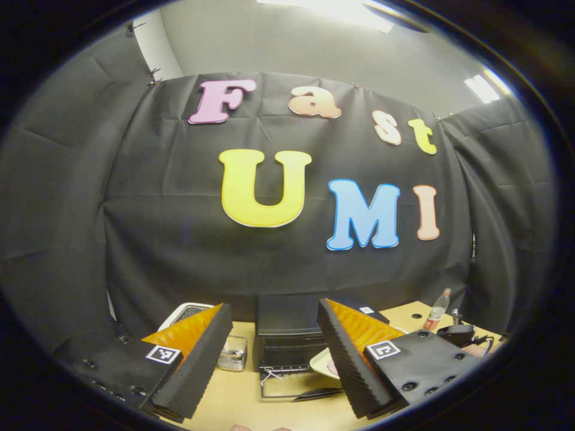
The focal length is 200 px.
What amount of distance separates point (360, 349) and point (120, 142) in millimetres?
1021

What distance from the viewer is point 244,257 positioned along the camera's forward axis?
66.2 centimetres

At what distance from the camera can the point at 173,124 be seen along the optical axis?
655mm

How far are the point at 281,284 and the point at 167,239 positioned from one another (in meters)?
0.476

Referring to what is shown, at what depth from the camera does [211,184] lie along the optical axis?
66.3 cm

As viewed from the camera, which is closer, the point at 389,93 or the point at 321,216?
the point at 321,216

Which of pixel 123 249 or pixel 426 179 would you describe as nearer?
pixel 123 249

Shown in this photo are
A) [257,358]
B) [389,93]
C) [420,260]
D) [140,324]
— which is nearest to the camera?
[257,358]

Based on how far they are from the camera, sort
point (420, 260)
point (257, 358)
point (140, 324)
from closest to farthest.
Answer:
1. point (257, 358)
2. point (140, 324)
3. point (420, 260)

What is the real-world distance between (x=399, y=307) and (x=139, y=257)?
120.5cm

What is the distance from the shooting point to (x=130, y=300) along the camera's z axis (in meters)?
0.549

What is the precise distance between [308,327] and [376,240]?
533 millimetres

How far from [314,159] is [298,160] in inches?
2.85

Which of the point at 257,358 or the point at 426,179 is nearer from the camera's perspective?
the point at 257,358

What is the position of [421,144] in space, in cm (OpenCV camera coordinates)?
(81.3, -47.4, 85.7)

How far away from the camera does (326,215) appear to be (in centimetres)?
72.7

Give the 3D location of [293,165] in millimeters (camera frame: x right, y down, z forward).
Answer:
(27, -219, 716)

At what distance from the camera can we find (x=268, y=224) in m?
0.670

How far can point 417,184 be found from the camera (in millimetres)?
822

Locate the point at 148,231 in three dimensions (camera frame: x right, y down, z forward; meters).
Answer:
(-0.533, 0.071, 0.594)

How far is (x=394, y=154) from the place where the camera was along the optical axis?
81.3 cm

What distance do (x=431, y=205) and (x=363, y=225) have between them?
0.467 meters

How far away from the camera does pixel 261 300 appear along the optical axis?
0.520 meters
